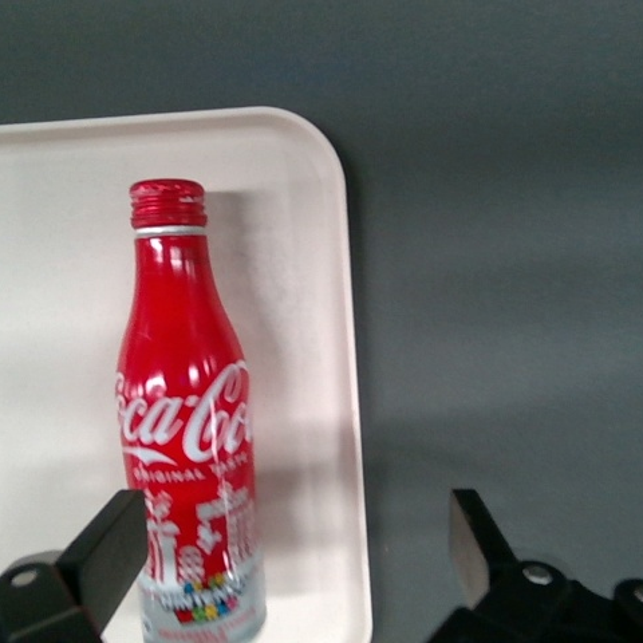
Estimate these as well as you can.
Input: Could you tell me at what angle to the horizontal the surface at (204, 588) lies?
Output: 17 deg
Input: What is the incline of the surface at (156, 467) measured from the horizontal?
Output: 8 deg
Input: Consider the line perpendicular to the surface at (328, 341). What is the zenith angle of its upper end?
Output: 1 deg
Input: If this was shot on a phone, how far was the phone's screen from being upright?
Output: 84 deg
